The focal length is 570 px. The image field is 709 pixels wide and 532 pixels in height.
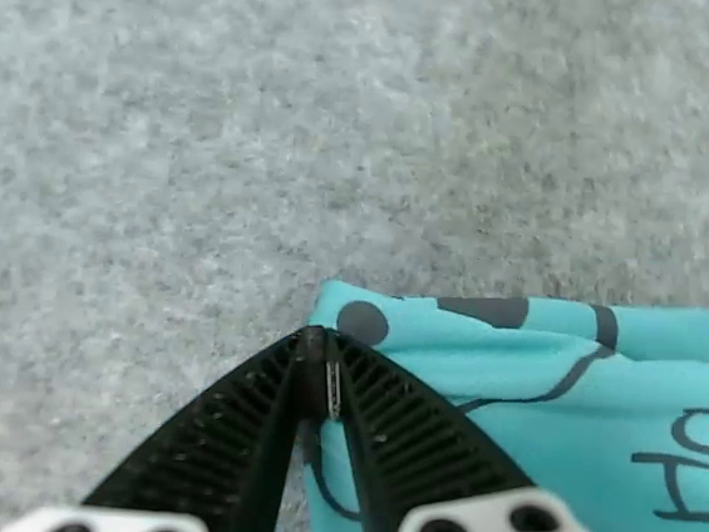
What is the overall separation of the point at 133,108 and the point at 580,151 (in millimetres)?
105

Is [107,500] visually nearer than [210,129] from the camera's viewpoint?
Yes

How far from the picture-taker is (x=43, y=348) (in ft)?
0.392

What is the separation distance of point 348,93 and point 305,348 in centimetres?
5.9

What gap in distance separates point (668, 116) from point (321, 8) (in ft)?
0.294

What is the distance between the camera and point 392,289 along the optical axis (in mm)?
131

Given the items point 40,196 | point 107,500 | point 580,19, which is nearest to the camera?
point 107,500

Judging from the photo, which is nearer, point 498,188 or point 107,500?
point 107,500

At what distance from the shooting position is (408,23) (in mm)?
135

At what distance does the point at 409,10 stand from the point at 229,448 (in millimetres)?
105

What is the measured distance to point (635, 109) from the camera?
14.2 cm

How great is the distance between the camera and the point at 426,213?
0.133 meters

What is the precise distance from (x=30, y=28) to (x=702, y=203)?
0.162m

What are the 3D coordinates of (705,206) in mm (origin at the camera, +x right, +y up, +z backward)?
(88, 15, -144)

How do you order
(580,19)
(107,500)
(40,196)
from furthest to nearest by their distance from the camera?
(580,19), (40,196), (107,500)

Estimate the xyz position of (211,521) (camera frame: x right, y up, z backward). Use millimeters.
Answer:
(-19, -35, -78)

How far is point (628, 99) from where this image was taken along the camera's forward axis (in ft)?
0.467

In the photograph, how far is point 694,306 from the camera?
142mm

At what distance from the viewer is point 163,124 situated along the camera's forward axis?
12.5 cm

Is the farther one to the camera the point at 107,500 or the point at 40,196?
the point at 40,196

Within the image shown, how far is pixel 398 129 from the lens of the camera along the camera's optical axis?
0.133 meters

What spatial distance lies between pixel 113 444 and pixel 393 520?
69 mm

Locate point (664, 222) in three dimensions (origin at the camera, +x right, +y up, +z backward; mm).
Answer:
(76, 11, -142)
